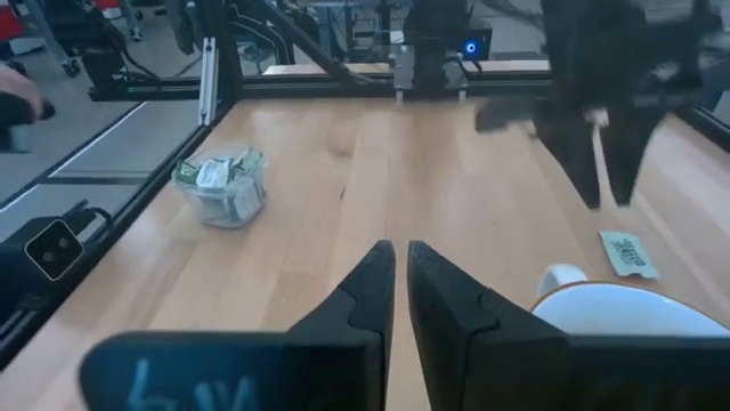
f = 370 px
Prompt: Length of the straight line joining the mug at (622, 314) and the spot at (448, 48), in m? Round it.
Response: about 0.54m

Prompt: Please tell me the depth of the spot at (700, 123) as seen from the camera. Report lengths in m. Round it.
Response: about 0.51m

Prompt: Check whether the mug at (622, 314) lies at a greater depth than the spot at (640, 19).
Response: nope

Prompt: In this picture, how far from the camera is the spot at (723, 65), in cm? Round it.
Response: about 25cm

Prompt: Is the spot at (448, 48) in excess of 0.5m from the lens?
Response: yep

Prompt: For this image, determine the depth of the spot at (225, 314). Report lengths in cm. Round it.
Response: about 31cm

